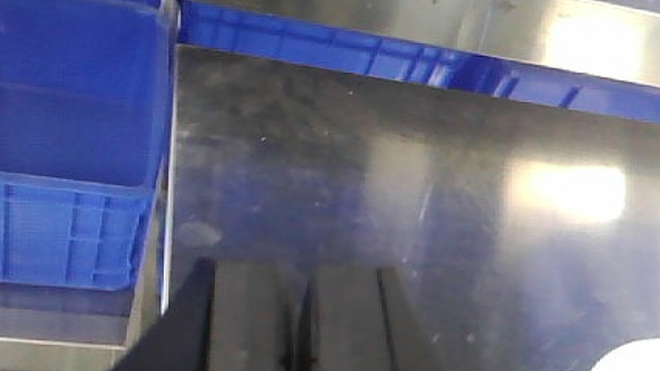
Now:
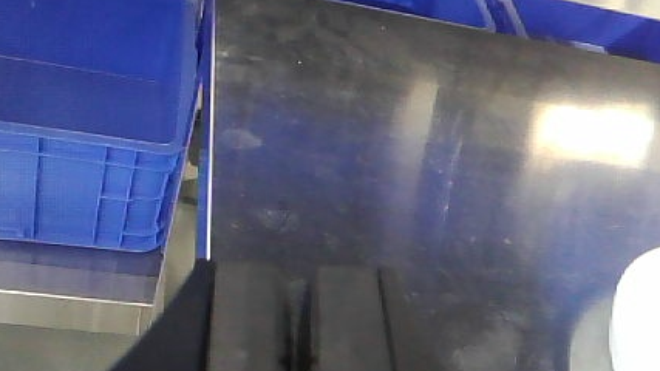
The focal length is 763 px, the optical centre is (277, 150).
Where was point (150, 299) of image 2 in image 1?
[122, 340]
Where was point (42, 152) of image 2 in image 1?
[9, 197]
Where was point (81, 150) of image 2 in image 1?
[49, 195]
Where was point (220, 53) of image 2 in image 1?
[180, 133]
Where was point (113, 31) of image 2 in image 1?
[86, 55]
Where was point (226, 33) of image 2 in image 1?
[187, 108]
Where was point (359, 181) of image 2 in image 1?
hidden
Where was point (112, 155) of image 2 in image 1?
[80, 199]
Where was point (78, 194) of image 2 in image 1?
[47, 235]
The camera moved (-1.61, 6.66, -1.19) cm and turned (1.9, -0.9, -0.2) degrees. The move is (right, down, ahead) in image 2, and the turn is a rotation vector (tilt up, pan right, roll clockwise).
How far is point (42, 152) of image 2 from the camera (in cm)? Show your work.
In image 1: (9, 197)
Lens distortion: small
With the camera's turn undone = (9, 197) rotated by (-1.9, 0.9, 0.2) degrees = (22, 221)
Disparity in y = 221 - 152 = 69 px
Pixels from centre = 221 - 150 = 71 px
Depth = (focal length * move down - pixels from centre * move ahead) / disparity = (763 * 6.66 - 71 * (-1.19)) / 69 = (5081.58 - (-84.49)) / 69 = 5166.07 / 69 = 74.9 cm
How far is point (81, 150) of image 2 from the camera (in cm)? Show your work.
In image 1: (49, 195)
Lens distortion: small
With the camera's turn undone = (49, 195) rotated by (-1.9, 0.9, 0.2) degrees = (61, 219)
Disparity in y = 219 - 150 = 69 px
Pixels from centre = 219 - 150 = 69 px
Depth = (focal length * move down - pixels from centre * move ahead) / disparity = (763 * 6.66 - 69 * (-1.19)) / 69 = (5081.58 - (-82.11)) / 69 = 5163.69 / 69 = 74.8 cm
